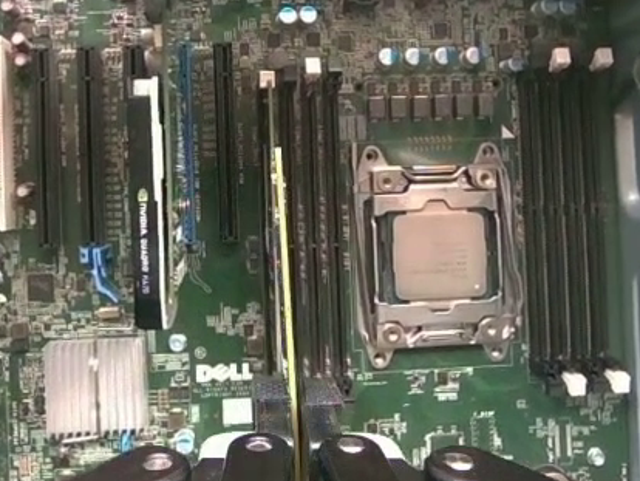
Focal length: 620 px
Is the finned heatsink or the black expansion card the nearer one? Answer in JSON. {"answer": "black expansion card"}
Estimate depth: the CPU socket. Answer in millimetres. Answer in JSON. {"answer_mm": 281}
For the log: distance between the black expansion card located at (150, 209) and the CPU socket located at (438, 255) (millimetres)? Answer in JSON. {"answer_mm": 140}
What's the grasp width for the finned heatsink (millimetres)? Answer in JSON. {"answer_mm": 45}
